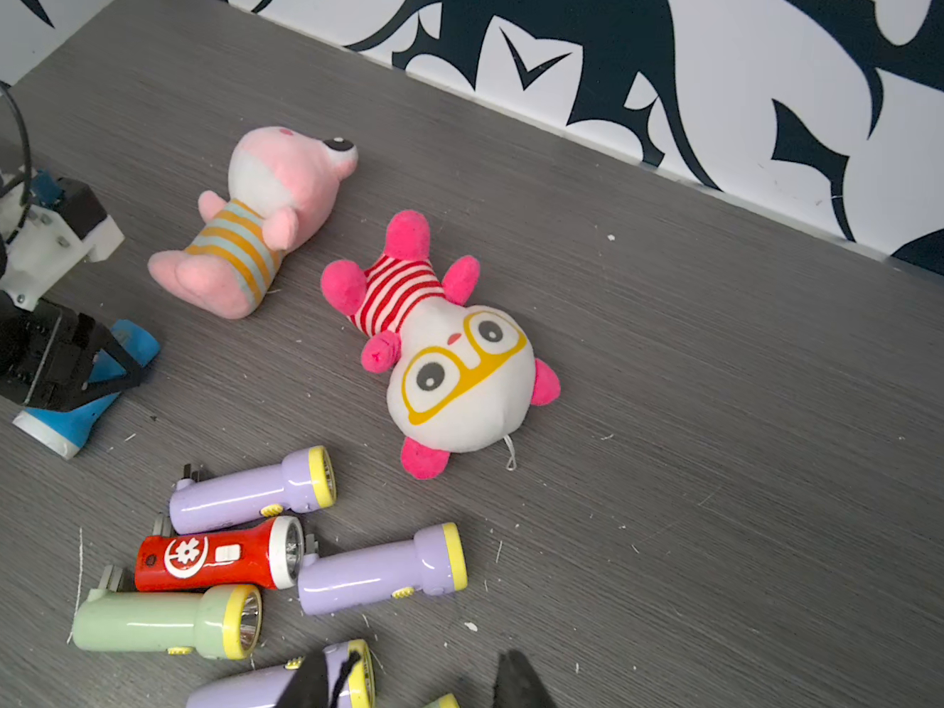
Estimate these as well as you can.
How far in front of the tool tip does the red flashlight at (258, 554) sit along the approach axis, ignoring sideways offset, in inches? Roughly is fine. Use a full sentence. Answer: Along where the gripper points, the separation between its tips and the red flashlight at (258, 554) is 8 in.
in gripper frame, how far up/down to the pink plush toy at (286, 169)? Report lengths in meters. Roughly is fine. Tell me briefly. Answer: It's 0.07 m up.
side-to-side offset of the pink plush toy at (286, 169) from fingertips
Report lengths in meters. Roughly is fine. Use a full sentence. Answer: The side offset from the fingertips to the pink plush toy at (286, 169) works out to 0.12 m left.
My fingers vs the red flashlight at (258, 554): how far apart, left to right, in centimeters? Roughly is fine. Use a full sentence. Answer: Seen from the wrist camera, the red flashlight at (258, 554) is offset from the fingertips by 12 cm left.
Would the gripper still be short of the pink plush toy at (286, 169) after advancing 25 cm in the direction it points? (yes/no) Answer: yes
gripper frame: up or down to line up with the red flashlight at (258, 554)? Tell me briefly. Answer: Go down.
